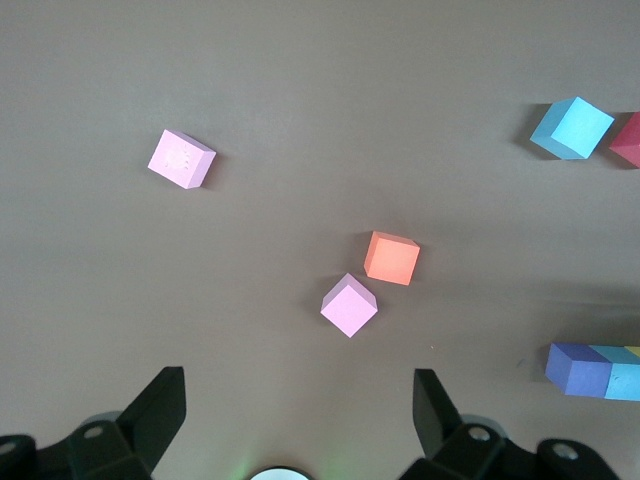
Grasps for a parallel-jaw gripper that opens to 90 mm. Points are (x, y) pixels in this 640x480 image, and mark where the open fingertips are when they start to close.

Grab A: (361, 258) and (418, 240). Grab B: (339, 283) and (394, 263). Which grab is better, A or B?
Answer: A

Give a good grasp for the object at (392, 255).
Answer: [[362, 252], [418, 261]]

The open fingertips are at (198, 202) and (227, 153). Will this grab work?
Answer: No

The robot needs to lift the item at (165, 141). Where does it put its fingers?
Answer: [[169, 184], [192, 128]]

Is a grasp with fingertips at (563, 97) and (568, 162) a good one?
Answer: Yes

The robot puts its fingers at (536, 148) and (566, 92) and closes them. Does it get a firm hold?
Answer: Yes

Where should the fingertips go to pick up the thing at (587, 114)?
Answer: [[565, 97], [570, 162]]

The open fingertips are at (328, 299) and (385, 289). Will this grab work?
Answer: No

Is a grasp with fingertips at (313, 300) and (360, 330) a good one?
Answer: Yes

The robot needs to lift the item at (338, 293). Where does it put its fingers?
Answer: [[334, 277], [379, 310]]

